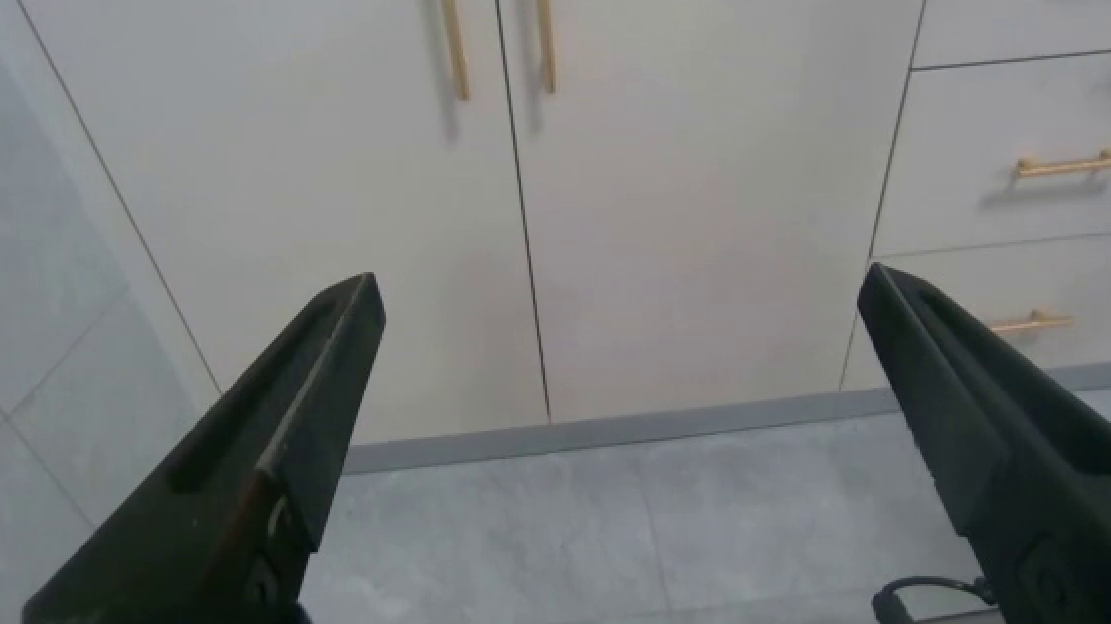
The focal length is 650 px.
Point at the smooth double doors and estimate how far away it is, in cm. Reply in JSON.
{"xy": [698, 191], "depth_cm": 72.6}
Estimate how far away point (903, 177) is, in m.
0.744
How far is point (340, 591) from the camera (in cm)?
85.5
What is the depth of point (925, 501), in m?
0.923
